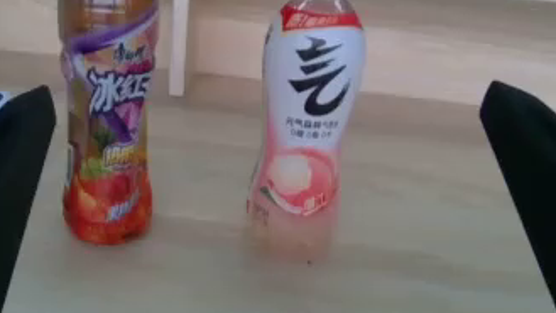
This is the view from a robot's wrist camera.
How far does the camera sit from the purple-capped tea bottle near (109, 76) (inches)? A rough figure will do. Don't use digits. thirteen inches
Estimate the distance between the camera and pixel (115, 90). [inches] A rough figure will do. Don't use digits. thirteen inches
Depth of the black-capped pink-and-white bottle near (310, 104) from the viewer (inches)? A rough figure will do. Don't use digits. fourteen inches
I need to know which is nearer the camera, pixel (465, 49) or pixel (80, 48). pixel (80, 48)
Tell me the distance from the viewpoint to pixel (93, 41). [inches] A rough figure will do. Don't use digits. twelve inches
How far off is pixel (394, 281) from whoever took this picture (inches)? A rough figure will do. Don't use digits. sixteen inches
